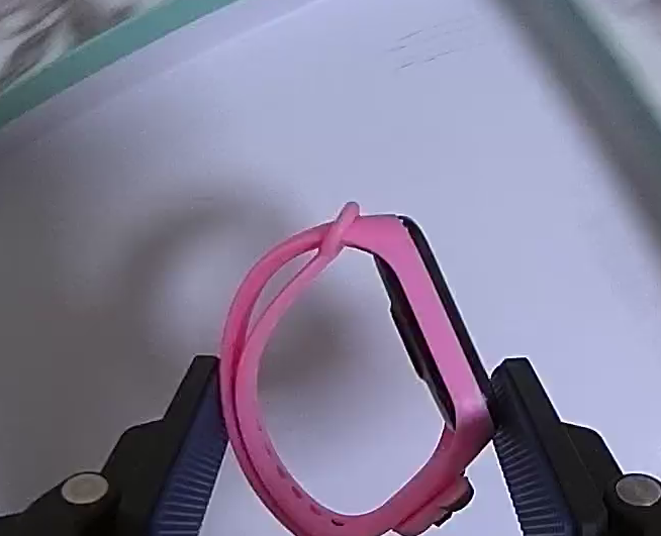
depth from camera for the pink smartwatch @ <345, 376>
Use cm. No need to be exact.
19 centimeters
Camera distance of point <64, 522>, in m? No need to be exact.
0.07 meters
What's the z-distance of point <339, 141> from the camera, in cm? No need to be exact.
20 centimeters
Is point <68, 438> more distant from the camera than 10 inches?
nope
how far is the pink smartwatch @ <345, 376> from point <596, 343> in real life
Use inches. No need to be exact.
3 inches
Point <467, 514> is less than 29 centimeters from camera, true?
yep
